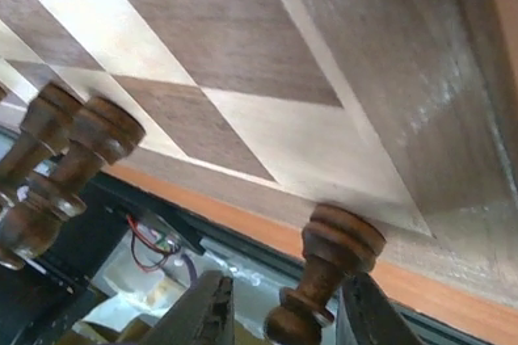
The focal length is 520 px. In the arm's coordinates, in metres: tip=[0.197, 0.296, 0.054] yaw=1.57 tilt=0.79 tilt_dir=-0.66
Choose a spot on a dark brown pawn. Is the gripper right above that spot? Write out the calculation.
Dark brown pawn: pixel (341, 245)
Spot straight below the gripper: (292, 290)
Gap right in the picture ≈ 0.004 m
Gap up in the picture ≈ 0.004 m
Picture right, in the arm's axes = (cos(yaw), sin(yaw)) = (cos(1.57), sin(1.57)) = (0.001, 1.000)
Picture up, in the arm's axes = (-sin(yaw), cos(yaw)) = (-1.000, 0.001)
Move = gap right * picture right + gap up * picture up = 0.004 * (0.001, 1.000) + 0.004 * (-1.000, 0.001) = (-0.004, 0.004) m
New position = tip + move = (0.197, 0.296) + (-0.004, 0.004) = (0.193, 0.300) m
Length of the move = sqrt((-0.004)^2 + 0.004^2) = 0.006 m
Lined up (within 0.02 m)? 0.006 < 0.02, so yes
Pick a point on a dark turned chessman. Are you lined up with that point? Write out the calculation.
Dark turned chessman: pixel (105, 137)
Spot straight below the gripper: (292, 290)
Gap right in the picture ≈ -0.057 m
Gap up in the picture ≈ -0.009 m, after correcting for the viewing angle (in raw pixels, the point is above the landing spot)
Picture right, in the arm's axes = (cos(yaw), sin(yaw)) = (cos(1.57), sin(1.57)) = (0.001, 1.000)
Picture up, in the arm's axes = (-sin(yaw), cos(yaw)) = (-1.000, 0.001)
Move = gap right * picture right + gap up * picture up = -0.057 * (0.001, 1.000) + (-0.009) * (-1.000, 0.001) = (0.009, -0.057) m
New position = tip + move = (0.197, 0.296) + (0.009, -0.057) = (0.206, 0.239) m
Length of the move = sqrt(0.009^2 + (-0.057)^2) = 0.058 m
Lined up (within 0.02 m)? 0.058 >= 0.02, so no
